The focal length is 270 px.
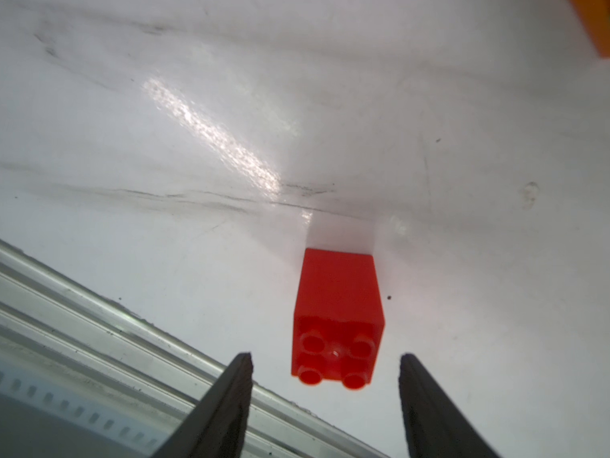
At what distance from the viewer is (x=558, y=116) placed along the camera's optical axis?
0.290 ft

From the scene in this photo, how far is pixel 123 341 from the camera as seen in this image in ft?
0.569

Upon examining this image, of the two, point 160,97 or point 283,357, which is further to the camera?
point 283,357

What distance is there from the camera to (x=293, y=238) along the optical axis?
0.411ft

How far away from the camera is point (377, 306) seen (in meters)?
0.097

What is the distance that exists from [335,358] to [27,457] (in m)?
0.306

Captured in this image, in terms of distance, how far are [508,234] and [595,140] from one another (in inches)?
1.69

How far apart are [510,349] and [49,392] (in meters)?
0.300

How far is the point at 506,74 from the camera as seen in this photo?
0.085m

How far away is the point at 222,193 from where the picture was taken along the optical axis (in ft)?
0.389

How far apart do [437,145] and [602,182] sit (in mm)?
68

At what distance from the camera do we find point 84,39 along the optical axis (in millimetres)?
97

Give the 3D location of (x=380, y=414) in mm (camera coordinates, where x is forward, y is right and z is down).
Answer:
(182, 52, 116)

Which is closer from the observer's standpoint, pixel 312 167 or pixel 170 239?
pixel 312 167

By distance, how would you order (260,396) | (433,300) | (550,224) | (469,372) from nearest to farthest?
(550,224)
(433,300)
(469,372)
(260,396)

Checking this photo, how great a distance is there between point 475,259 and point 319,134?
89 millimetres

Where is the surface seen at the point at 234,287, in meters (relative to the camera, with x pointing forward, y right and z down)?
(0.143, -0.036, 0.028)

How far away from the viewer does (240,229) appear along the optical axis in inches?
4.97

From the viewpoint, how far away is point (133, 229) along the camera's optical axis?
133 mm

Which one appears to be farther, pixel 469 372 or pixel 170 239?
pixel 469 372

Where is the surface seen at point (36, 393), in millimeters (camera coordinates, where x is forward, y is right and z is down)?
(205, -186, 107)

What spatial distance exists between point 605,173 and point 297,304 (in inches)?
5.01

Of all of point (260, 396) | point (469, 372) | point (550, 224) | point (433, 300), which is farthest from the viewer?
point (260, 396)
